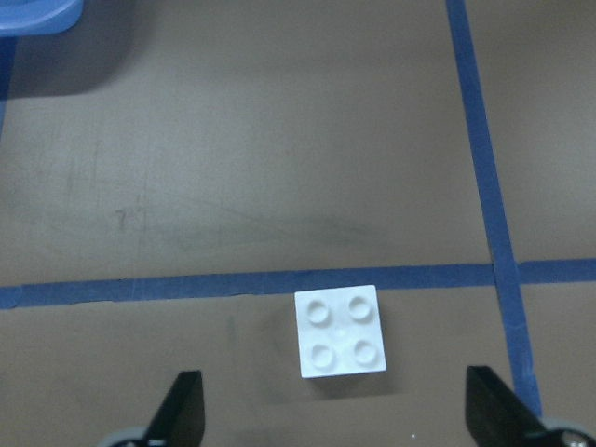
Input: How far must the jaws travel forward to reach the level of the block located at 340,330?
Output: 7 mm.
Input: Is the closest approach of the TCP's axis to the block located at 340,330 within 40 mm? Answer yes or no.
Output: Yes.
